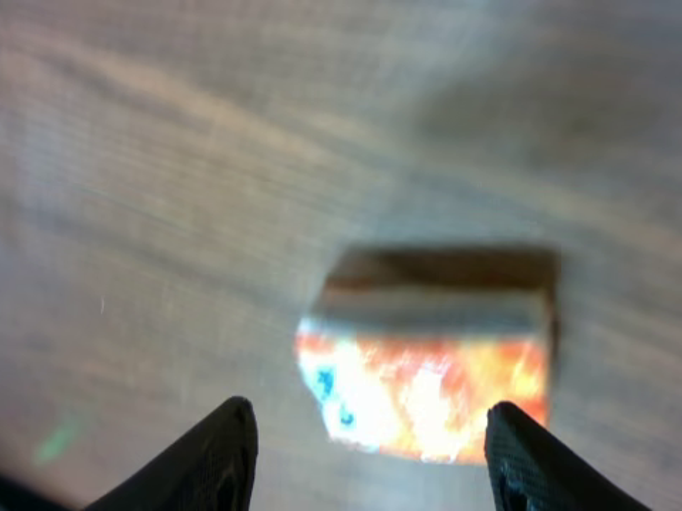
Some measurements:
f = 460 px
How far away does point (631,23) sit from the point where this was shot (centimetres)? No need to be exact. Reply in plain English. The camera is 9 centimetres from point (631,23).
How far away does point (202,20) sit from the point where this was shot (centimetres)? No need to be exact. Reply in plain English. The camera is 13 centimetres from point (202,20).
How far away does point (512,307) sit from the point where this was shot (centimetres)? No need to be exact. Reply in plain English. The camera is 13 centimetres from point (512,307).
